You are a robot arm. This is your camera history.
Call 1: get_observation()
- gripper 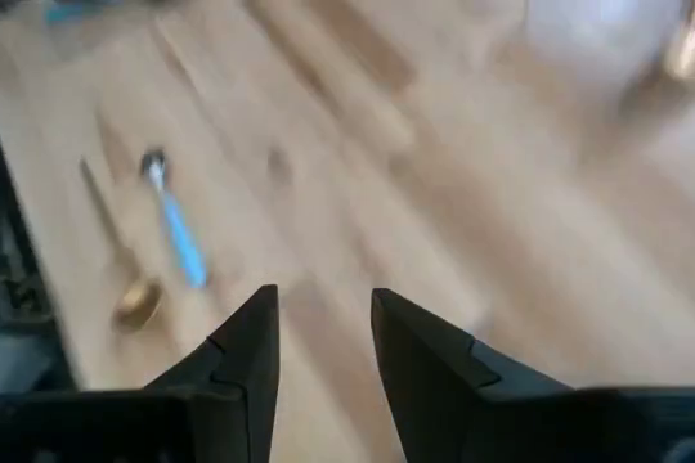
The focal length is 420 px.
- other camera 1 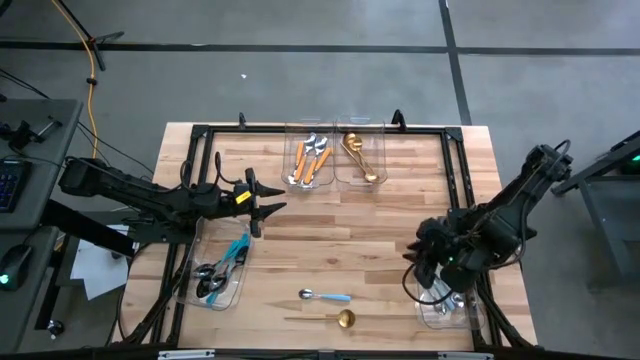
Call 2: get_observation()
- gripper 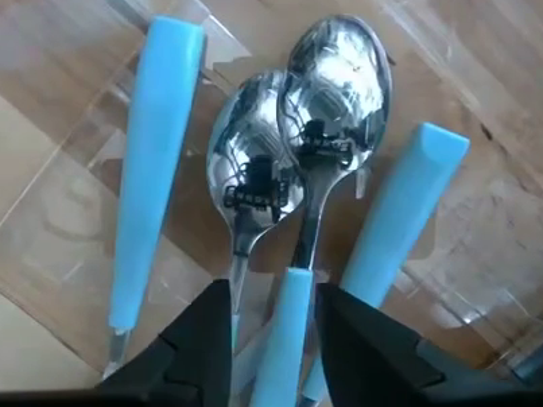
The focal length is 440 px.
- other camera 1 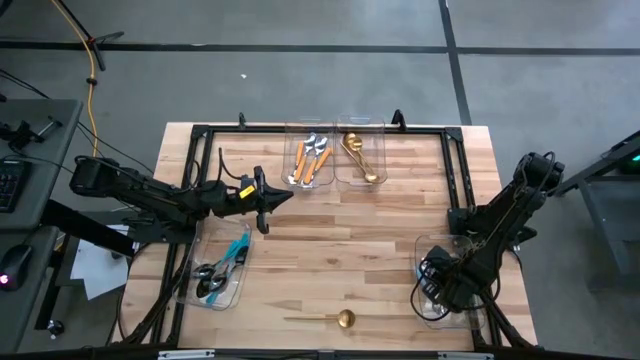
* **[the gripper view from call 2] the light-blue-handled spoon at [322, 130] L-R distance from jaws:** right 0.010 m
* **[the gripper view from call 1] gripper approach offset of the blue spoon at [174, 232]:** 0.266 m
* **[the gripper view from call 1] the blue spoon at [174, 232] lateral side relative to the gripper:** left
